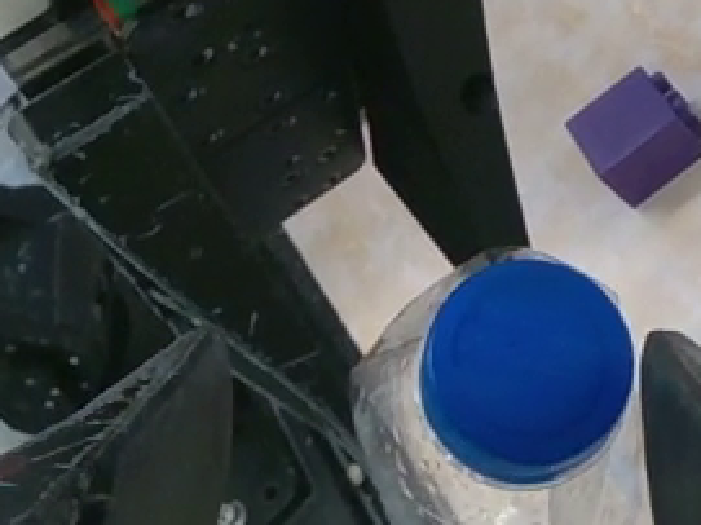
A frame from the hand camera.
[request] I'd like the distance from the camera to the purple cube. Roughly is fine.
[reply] 42 centimeters
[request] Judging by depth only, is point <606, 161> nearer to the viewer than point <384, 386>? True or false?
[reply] false
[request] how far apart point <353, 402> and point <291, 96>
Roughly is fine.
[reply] 6 centimeters
